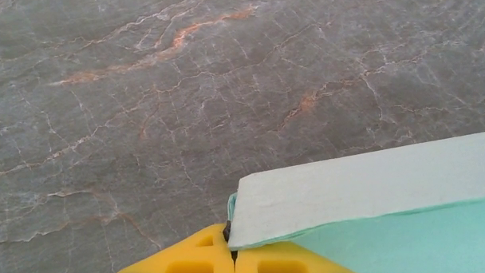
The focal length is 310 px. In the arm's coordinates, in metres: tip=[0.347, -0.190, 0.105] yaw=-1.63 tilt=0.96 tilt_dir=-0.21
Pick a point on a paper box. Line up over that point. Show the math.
Paper box: at (363, 191)
Where the gripper would land: (203, 267)
Gap right in the image ≈ 0.037 m
Gap up in the image ≈ 0.014 m
Image right, in the arm's axes = (cos(yaw), sin(yaw)) = (cos(-1.63), sin(-1.63)) = (-0.059, -0.998)
Image up, in the arm's axes = (-sin(yaw), cos(yaw)) = (0.998, -0.059)
Move = gap right * image right + gap up * image up = 0.037 * (-0.059, -0.998) + 0.014 * (0.998, -0.059) = (0.012, -0.038) m
Goal = tip + move = (0.347, -0.190) + (0.012, -0.038) = (0.359, -0.228) m
Length of the move = sqrt(0.012^2 + (-0.038)^2) = 0.040 m
Lined up before the move (within 0.02 m)? 0.040 >= 0.02, so no
